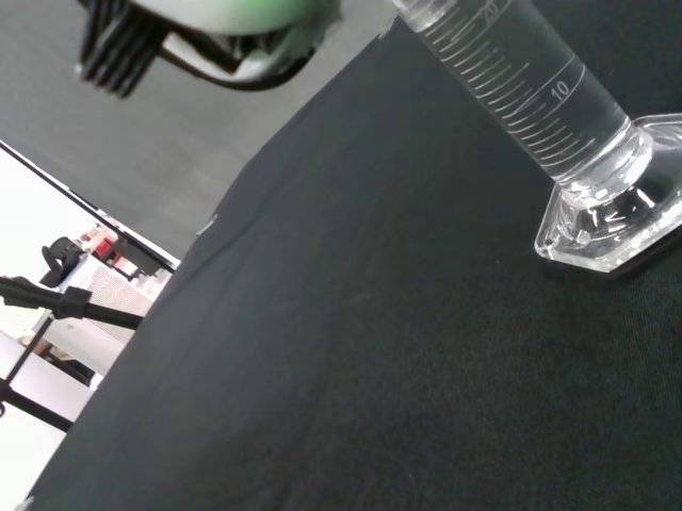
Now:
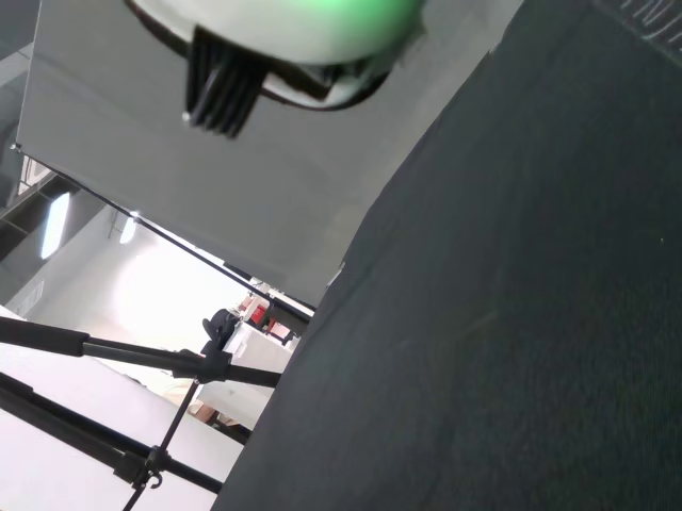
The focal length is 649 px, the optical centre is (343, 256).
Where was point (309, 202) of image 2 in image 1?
[177, 141]
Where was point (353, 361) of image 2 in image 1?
[228, 315]
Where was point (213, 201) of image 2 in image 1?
[72, 125]
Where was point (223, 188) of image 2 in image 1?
[84, 113]
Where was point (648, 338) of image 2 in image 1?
[479, 332]
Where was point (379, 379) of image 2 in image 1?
[256, 335]
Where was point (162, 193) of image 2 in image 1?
[14, 107]
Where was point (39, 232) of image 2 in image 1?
out of view
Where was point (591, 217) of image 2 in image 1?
[451, 229]
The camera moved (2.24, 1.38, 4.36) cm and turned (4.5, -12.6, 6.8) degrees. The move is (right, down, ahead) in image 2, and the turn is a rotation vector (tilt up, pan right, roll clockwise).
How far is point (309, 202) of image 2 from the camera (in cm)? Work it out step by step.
In image 1: (177, 141)
Lens distortion: small
Corrected for the turn = (177, 141) rotated by (-4.5, 12.6, -6.8) degrees = (315, 207)
Disparity in x = 315 - 309 = 6 px, too small to triangulate
Depth by eye ≈ 210.6 cm
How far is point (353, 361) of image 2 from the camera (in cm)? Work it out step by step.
In image 1: (228, 315)
Lens distortion: small
Corrected for the turn = (228, 315) rotated by (-4.5, 12.6, -6.8) degrees = (382, 371)
Disparity in x = 382 - 353 = 29 px
Pixels from centre = 382 - 343 = 39 px
Depth = (focal length × move right - pixels from centre × move ahead) / disparity = (649 × 2.24 - 39 × 4.36) / 29 = (1453.76 - 170.04) / 29 = 1283.72 / 29 = 44.3 cm
